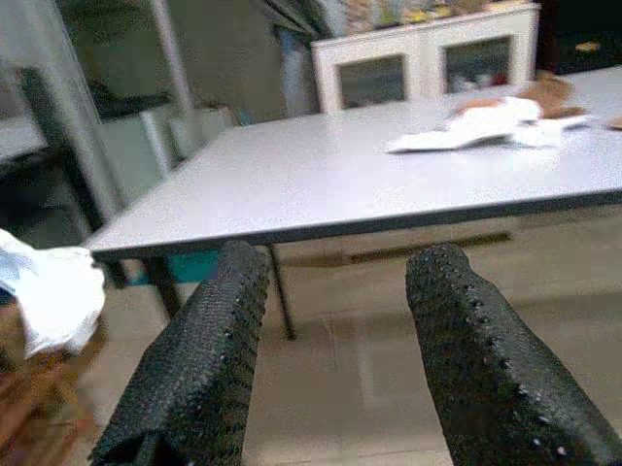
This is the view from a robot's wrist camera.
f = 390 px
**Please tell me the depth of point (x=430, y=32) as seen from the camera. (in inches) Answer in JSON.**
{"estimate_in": 49.8}

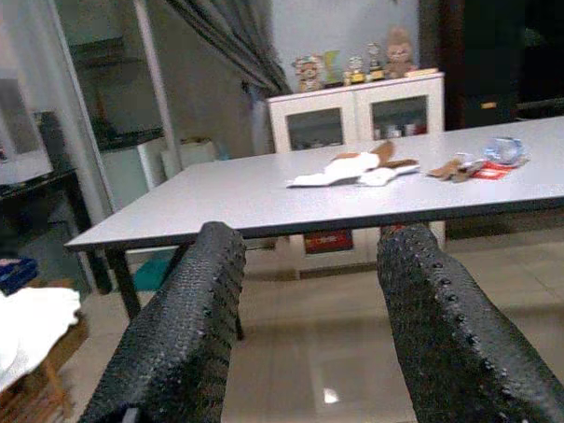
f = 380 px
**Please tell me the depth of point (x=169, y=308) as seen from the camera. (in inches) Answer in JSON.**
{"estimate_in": 2.6}

